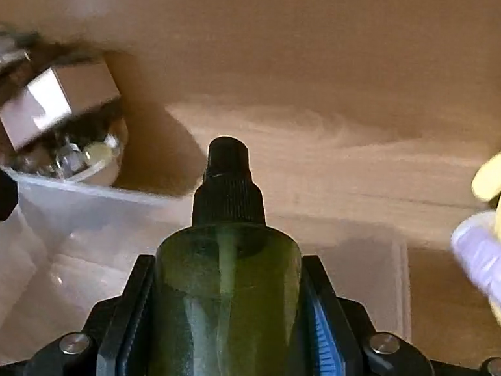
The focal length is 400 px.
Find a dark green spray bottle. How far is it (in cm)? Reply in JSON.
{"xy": [230, 355], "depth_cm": 7.9}
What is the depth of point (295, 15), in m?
0.254
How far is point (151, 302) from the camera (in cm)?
9.7
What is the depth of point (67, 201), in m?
0.241
